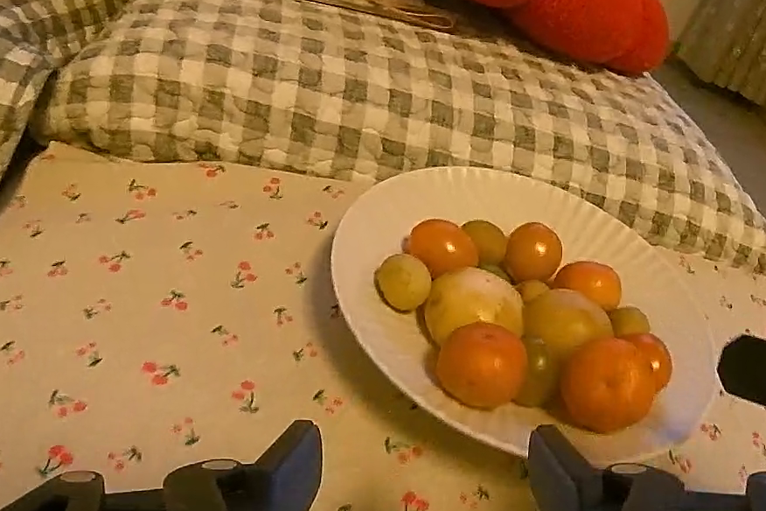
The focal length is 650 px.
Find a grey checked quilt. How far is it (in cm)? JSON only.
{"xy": [198, 70], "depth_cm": 37.3}
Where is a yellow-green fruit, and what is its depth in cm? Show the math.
Pixel: (402, 279)
Edge pixels: (383, 261), (423, 302)
Size in pixels = √((423 − 383)² + (302 − 261)²) = 57 px
Real size ≈ 2.7 cm
Depth = focal length × real size / size in pixels = 650 × 2.7 / 57 = 30.8 cm
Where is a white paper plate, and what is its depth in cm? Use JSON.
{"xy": [510, 200], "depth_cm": 39.9}
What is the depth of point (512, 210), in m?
0.398
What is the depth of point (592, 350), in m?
0.280
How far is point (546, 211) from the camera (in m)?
0.403
